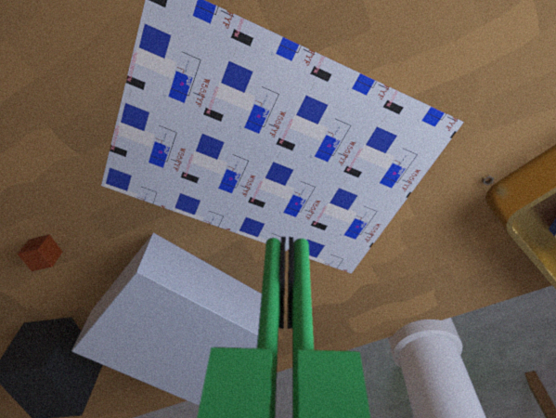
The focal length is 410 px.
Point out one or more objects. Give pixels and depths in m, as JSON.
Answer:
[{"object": "block", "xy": [40, 253], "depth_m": 0.447}, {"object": "nut", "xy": [487, 176], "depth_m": 0.413}, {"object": "box", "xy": [169, 319], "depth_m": 0.450}]

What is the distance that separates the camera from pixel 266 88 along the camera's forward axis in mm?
370

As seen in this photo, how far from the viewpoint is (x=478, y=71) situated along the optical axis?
0.360 meters

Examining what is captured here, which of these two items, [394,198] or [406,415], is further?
[406,415]

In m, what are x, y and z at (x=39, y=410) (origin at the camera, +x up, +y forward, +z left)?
(-0.258, 0.530, 0.306)

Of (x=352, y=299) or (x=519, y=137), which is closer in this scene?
(x=519, y=137)

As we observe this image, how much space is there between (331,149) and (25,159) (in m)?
0.306

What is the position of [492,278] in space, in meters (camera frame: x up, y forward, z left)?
(-0.083, 0.498, -0.256)

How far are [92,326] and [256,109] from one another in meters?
0.301

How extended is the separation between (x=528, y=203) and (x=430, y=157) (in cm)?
9.6

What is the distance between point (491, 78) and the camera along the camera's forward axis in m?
0.363

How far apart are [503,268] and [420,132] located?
216mm

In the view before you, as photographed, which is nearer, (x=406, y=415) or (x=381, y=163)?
(x=381, y=163)

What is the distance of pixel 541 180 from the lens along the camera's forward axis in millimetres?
384

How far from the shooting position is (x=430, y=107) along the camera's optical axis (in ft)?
1.241

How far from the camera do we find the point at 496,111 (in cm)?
38.0

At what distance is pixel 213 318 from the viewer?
449 millimetres

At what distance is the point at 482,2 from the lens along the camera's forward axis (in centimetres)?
32.9
